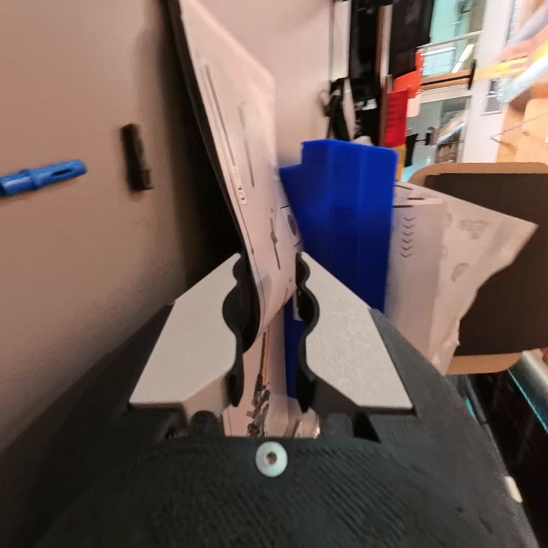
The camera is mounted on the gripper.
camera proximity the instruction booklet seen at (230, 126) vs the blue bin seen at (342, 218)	The instruction booklet
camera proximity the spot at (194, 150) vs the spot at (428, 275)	The spot at (194, 150)
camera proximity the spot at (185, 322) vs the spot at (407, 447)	The spot at (407, 447)
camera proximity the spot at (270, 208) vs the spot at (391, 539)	The spot at (391, 539)
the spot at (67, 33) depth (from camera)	0.084 m
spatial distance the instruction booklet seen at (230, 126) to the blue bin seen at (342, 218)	0.122 m
